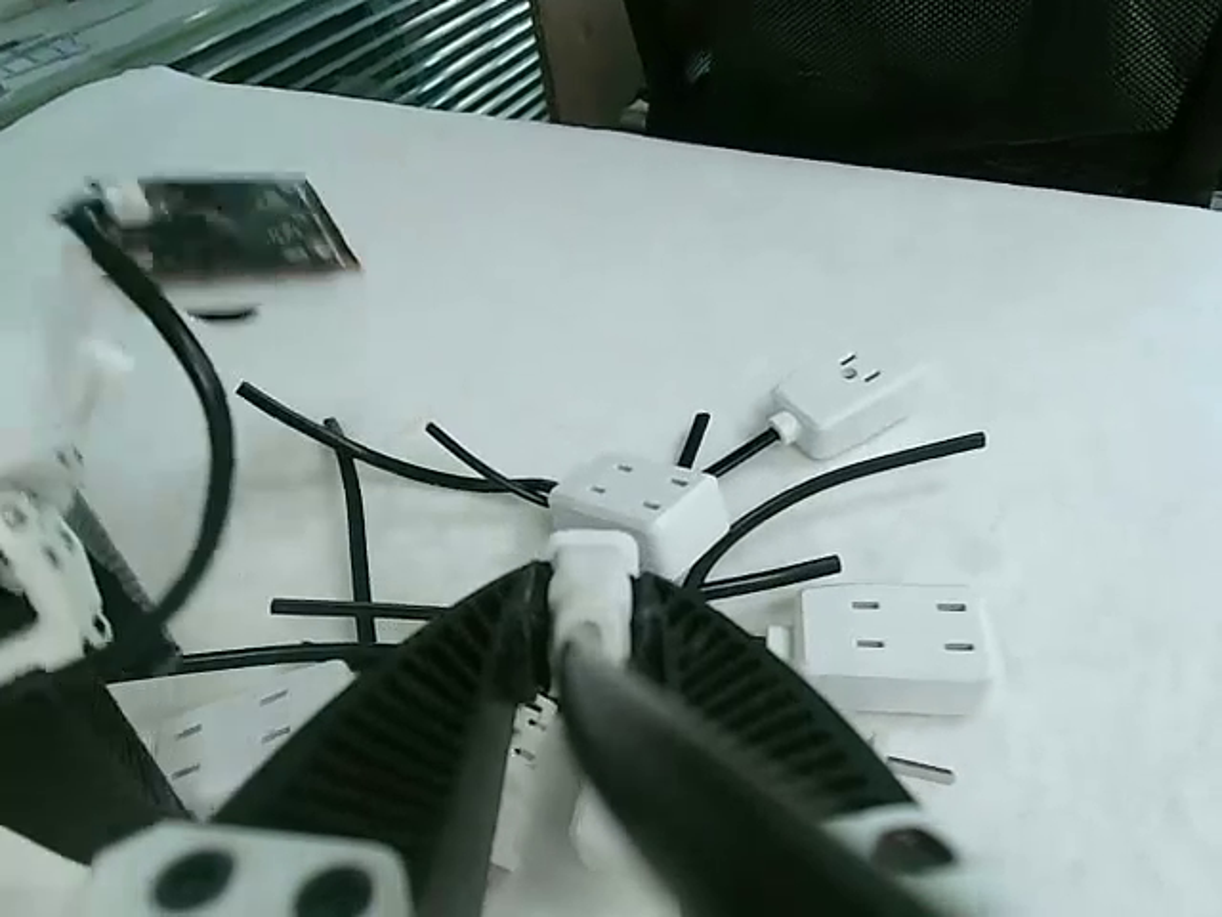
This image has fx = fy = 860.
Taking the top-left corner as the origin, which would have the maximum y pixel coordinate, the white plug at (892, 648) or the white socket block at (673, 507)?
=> the white plug
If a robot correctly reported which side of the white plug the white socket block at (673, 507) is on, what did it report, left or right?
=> left
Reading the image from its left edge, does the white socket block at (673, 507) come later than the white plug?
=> no
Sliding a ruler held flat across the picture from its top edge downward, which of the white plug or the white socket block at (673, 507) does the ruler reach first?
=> the white socket block
